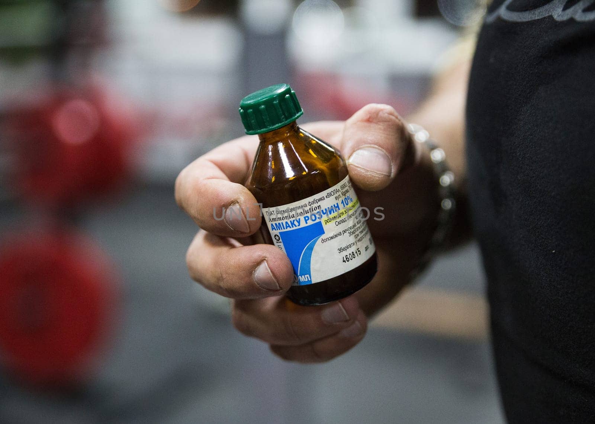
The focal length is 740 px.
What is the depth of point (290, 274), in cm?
26.7
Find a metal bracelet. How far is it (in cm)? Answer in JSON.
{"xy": [444, 197], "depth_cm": 34.8}
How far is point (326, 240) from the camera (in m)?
0.262
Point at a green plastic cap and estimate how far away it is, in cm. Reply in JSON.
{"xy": [269, 109], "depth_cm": 26.1}
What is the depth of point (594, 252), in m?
0.232
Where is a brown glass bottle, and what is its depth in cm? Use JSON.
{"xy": [306, 179], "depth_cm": 26.1}
